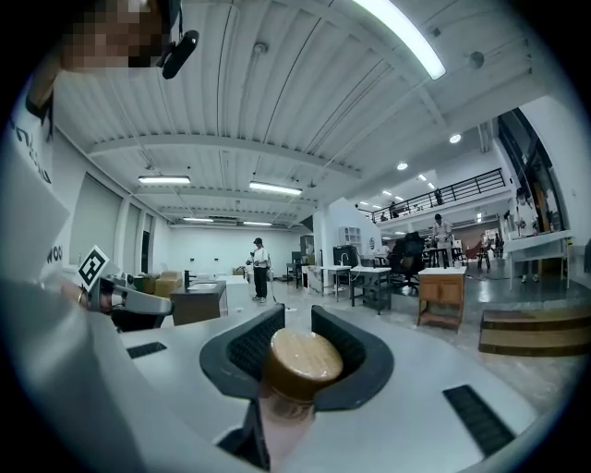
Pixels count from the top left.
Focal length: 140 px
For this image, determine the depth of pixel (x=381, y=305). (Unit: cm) Estimated at 226 cm.
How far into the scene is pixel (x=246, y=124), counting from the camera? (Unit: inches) Roughly 61 in.
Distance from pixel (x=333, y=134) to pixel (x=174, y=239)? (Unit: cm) 603 cm or so.
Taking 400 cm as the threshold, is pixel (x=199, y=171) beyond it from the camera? no
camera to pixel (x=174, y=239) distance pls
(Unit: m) About 4.24 m.
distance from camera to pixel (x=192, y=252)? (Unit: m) Roughly 4.49 m from the viewpoint.
